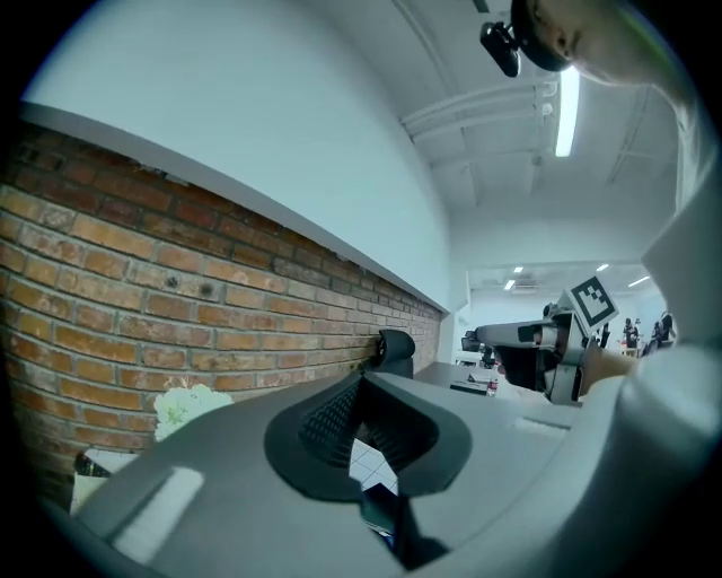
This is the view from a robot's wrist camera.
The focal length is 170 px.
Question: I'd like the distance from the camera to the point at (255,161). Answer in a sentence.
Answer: Seen from the camera, the point at (255,161) lies at a depth of 29.6 cm.

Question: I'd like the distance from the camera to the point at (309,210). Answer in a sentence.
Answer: Seen from the camera, the point at (309,210) lies at a depth of 42.1 cm.

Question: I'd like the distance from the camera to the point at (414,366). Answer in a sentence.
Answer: Seen from the camera, the point at (414,366) lies at a depth of 141.0 cm.

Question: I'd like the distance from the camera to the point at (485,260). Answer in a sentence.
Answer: Seen from the camera, the point at (485,260) lies at a depth of 209.0 cm.

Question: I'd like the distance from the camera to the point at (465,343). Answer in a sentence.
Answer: Seen from the camera, the point at (465,343) lies at a depth of 388.1 cm.

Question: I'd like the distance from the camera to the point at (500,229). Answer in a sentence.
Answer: Seen from the camera, the point at (500,229) lies at a depth of 201.9 cm.

